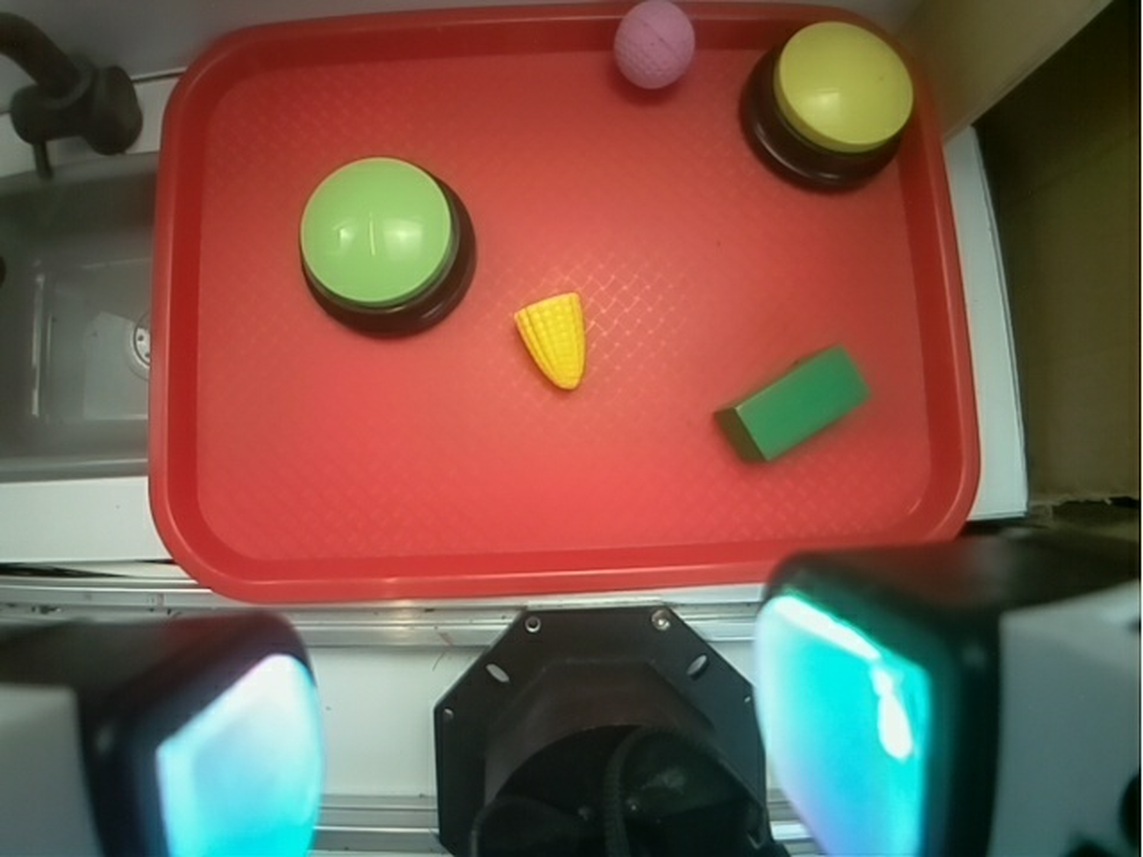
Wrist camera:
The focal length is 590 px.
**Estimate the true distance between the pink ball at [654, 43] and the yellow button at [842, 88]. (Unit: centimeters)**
about 9.4 cm

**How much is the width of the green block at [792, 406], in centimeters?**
about 3.2 cm

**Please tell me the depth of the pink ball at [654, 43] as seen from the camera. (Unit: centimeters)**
about 27.7 cm

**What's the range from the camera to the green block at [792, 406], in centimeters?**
about 26.8 cm

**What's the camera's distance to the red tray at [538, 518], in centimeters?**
about 28.7 cm

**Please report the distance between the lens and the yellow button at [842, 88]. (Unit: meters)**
about 0.273 m

